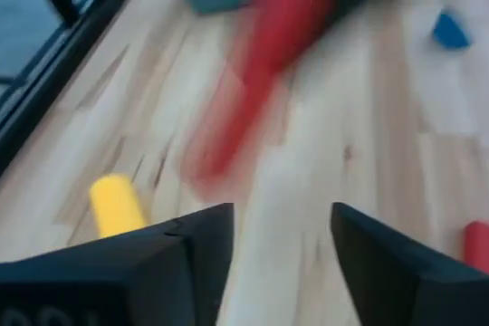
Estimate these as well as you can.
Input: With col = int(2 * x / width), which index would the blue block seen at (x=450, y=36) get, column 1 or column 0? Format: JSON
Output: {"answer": "column 1"}
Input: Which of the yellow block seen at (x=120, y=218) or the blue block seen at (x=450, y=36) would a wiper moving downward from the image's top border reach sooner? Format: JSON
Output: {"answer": "the blue block"}
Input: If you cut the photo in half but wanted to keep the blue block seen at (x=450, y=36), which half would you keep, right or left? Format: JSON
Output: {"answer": "right"}
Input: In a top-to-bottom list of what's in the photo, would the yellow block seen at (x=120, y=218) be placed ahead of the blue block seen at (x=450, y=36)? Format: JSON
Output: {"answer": "no"}
